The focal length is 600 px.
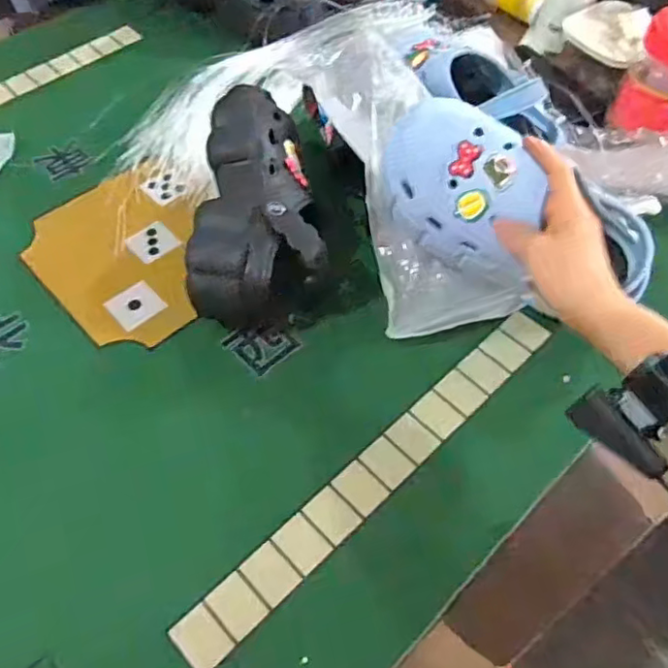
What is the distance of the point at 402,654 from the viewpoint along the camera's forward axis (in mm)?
409

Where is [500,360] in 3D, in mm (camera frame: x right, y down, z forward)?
(152, 24, 540)

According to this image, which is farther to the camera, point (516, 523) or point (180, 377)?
point (180, 377)

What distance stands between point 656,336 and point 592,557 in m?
0.181

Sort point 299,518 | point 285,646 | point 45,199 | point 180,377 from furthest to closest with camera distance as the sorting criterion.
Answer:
point 45,199 > point 180,377 > point 299,518 > point 285,646

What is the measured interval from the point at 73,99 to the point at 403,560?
0.671 metres

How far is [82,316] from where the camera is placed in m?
0.564

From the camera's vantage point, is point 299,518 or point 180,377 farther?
point 180,377

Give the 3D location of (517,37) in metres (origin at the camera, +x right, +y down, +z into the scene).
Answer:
(0.270, -0.437, 0.874)

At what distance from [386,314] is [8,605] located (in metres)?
0.368

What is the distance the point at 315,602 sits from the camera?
1.396ft

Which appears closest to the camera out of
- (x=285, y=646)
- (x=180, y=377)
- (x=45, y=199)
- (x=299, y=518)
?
(x=285, y=646)

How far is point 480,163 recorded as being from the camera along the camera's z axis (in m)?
0.469

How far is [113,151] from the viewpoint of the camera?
0.692m

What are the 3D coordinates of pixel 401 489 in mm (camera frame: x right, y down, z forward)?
(54, 123, 472)

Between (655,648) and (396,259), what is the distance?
0.965 metres

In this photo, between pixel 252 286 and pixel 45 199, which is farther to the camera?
pixel 45 199

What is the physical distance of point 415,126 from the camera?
0.485 m

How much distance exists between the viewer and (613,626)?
3.636 feet

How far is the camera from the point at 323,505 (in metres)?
0.463

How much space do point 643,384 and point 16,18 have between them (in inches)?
36.80

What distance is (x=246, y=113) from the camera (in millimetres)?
547

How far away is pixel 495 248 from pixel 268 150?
224mm
